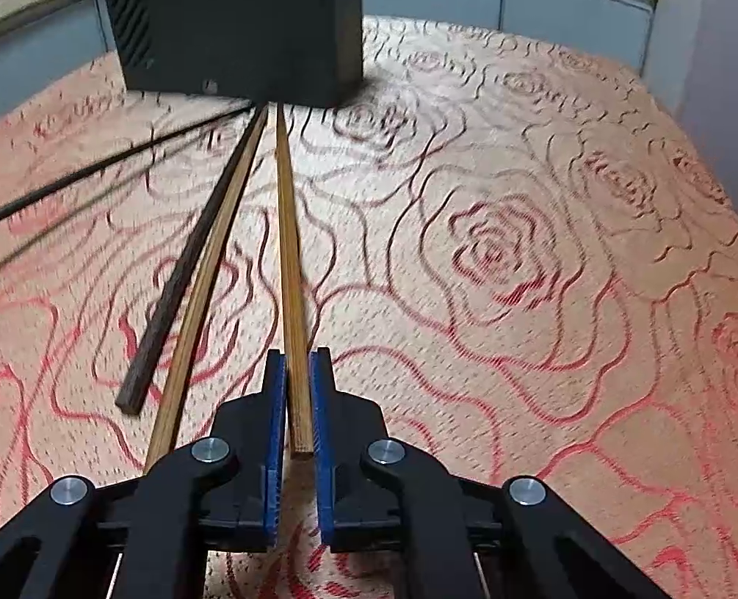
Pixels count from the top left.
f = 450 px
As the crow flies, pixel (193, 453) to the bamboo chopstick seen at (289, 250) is 128 mm.
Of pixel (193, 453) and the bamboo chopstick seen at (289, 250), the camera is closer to pixel (193, 453).
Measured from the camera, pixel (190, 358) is 152 mm away.
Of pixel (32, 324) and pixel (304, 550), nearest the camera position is pixel (304, 550).
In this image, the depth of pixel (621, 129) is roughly 309 mm.
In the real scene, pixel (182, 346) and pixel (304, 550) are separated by 83 mm, point to point.
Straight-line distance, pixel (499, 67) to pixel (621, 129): 138 mm.
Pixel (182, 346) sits 152 mm from the camera.
